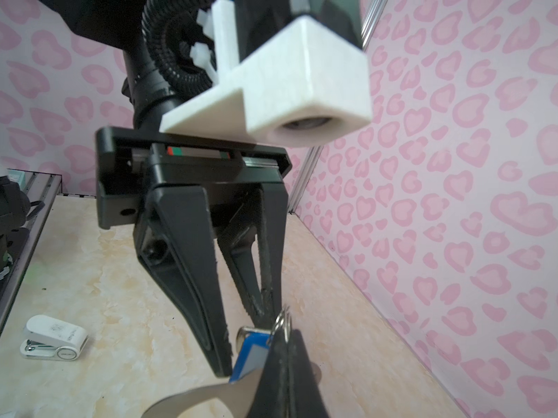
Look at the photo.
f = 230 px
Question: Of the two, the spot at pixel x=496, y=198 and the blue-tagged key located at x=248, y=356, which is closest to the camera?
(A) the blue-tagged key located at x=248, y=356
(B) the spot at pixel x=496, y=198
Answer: (A)

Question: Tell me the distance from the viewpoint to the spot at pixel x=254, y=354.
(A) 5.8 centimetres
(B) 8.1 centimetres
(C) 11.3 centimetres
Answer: (C)

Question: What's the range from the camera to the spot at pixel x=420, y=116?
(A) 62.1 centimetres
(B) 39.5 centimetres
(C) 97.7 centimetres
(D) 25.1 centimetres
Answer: (A)

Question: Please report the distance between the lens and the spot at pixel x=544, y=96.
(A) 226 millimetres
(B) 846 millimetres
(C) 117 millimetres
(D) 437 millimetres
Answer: (D)

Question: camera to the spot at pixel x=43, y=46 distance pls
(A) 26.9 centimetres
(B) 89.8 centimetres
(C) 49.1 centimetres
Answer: (C)

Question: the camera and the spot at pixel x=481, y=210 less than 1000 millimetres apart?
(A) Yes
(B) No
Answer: (A)

